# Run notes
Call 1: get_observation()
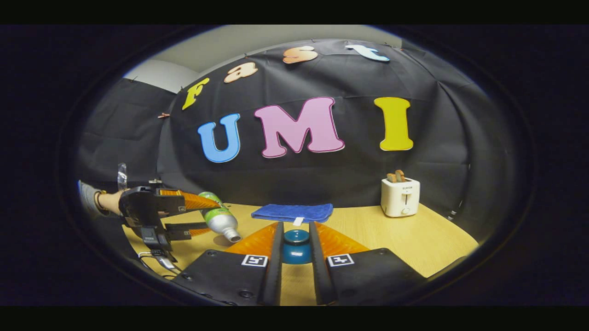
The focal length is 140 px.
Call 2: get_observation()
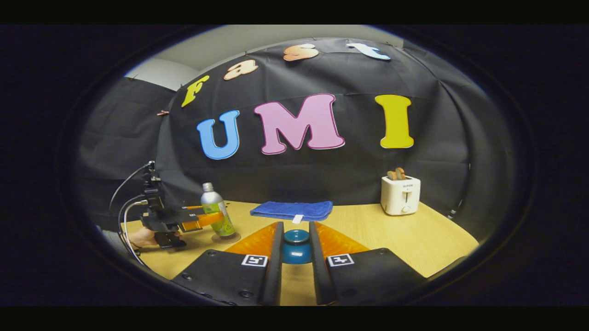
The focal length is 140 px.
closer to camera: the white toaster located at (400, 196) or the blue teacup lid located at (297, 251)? The blue teacup lid is closer.
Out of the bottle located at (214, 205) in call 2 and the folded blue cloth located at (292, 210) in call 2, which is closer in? It looks like the bottle is nearer.
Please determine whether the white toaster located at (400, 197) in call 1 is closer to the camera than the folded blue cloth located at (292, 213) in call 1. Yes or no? Yes.
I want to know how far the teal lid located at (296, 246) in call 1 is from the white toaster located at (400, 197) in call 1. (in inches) Approximately 15.3 inches.
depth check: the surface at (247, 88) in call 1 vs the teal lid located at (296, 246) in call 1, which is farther I'd go with the surface at (247, 88) in call 1.
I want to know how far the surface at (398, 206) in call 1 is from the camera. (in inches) 13.1 inches from the camera.
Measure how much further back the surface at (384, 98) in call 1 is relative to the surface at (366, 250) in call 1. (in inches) Looks like 10.2 inches.
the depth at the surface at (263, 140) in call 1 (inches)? Maybe 22.6 inches.
